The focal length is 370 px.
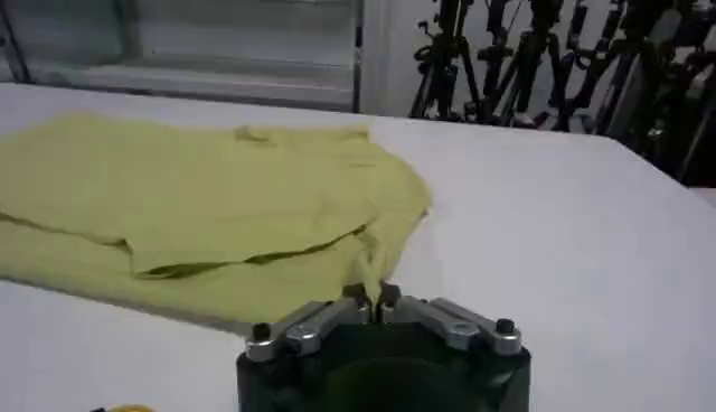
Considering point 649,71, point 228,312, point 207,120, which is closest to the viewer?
point 228,312

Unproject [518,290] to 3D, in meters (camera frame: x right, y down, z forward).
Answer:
(0.110, 0.054, 0.260)

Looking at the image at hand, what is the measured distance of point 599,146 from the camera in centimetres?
53.7

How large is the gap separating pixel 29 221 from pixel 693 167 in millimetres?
1493

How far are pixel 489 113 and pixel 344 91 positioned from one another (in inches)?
17.95

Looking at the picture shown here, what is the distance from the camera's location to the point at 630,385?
19.8 centimetres

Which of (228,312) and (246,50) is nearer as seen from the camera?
(228,312)

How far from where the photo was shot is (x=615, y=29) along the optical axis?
1174 mm

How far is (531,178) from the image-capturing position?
0.43m

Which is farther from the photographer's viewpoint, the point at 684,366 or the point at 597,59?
the point at 597,59

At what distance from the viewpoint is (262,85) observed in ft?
3.50

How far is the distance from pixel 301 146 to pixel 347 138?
6.3 cm

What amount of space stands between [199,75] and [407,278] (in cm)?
114.4

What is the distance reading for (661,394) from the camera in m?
0.20

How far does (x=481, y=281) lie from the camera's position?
0.873 feet

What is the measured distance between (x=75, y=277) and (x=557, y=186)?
0.45 meters

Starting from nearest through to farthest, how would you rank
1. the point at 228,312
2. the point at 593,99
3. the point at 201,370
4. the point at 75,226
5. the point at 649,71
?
the point at 201,370, the point at 228,312, the point at 75,226, the point at 649,71, the point at 593,99

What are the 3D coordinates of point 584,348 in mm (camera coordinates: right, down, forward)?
(132, 80, 218)

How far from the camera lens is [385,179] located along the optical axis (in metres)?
0.39

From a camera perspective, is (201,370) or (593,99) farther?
(593,99)

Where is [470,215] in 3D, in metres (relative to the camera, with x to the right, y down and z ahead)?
(0.101, 0.002, 0.348)

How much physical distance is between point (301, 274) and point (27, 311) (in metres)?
0.17

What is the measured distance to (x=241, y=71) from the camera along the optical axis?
124.2 cm
